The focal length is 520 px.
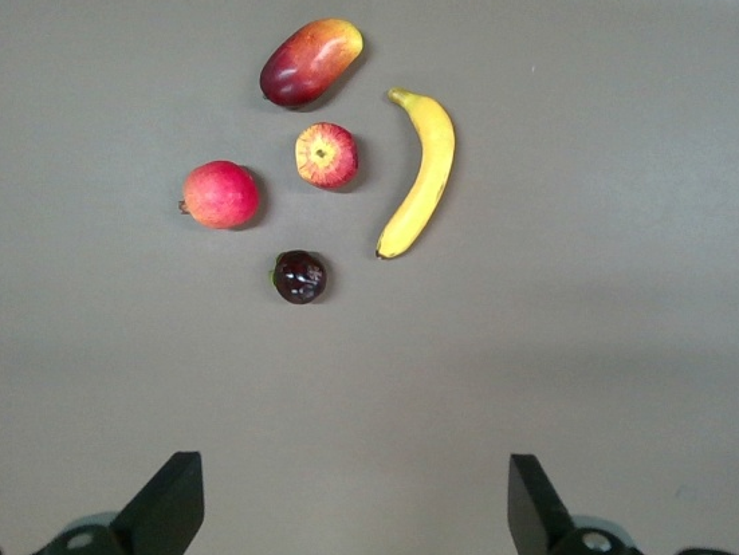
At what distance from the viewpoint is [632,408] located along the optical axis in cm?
60.0

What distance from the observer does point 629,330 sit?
1.944 ft

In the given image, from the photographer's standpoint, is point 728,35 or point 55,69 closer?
point 728,35

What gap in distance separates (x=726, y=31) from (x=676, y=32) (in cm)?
5.3

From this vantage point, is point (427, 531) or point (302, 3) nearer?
point (302, 3)

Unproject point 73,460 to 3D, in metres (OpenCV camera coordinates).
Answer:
(-0.382, 0.236, 0.675)

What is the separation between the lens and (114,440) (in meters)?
0.667

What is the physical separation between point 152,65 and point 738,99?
0.669 metres

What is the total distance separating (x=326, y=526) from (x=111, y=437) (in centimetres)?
29.5

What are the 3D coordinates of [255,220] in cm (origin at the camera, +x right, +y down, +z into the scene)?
(-13.5, -6.8, 62.5)

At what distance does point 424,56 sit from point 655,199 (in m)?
0.308

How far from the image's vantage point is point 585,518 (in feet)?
2.025

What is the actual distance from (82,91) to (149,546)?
653mm

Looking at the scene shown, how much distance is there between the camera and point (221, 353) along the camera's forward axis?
643 mm

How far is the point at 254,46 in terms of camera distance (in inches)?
23.91

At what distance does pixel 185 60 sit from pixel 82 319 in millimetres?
340

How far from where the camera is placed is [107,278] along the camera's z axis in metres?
0.648

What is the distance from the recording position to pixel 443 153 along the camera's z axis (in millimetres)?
557

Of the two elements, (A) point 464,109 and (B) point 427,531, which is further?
(B) point 427,531

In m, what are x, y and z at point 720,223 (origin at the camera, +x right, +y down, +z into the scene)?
(0.399, -0.062, 0.572)

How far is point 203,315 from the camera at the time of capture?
64.1cm
